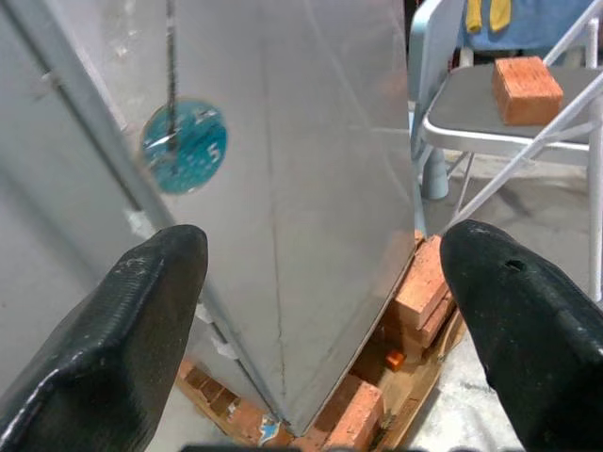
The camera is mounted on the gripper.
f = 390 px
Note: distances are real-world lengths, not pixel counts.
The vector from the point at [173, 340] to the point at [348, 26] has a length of 41 cm.
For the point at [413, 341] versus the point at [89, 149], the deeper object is the point at [413, 341].
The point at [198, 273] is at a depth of 10 cm.
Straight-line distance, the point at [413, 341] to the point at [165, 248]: 79 cm.
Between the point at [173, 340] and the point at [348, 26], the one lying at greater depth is the point at [348, 26].
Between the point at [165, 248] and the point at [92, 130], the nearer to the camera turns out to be the point at [165, 248].
